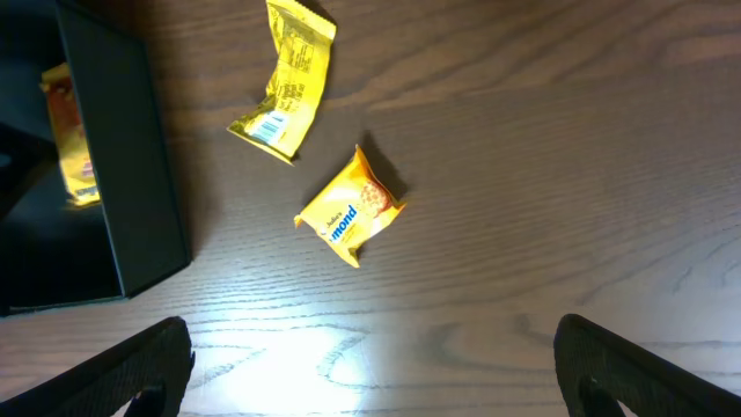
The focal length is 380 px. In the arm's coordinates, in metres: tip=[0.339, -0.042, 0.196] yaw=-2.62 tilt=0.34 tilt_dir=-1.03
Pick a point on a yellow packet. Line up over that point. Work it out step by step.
Yellow packet: at (353, 209)
Where the gripper would land: (370, 231)
Error right in the image: about -0.012 m
Error up in the image: about 0.017 m
Image right, in the arm's axes = (cos(yaw), sin(yaw)) = (cos(-2.62), sin(-2.62)) = (-0.867, -0.498)
Image up, in the arm's axes = (-sin(yaw), cos(yaw)) = (0.498, -0.867)
Move = error right * image right + error up * image up = -0.012 * (-0.867, -0.498) + 0.017 * (0.498, -0.867) = (0.019, -0.009) m
New position = tip + move = (0.339, -0.042) + (0.019, -0.009) = (0.358, -0.051) m
Length of the move = sqrt(0.019^2 + (-0.009)^2) = 0.021 m
Lined up before moving (within 0.02 m)? 0.021 >= 0.02, so no
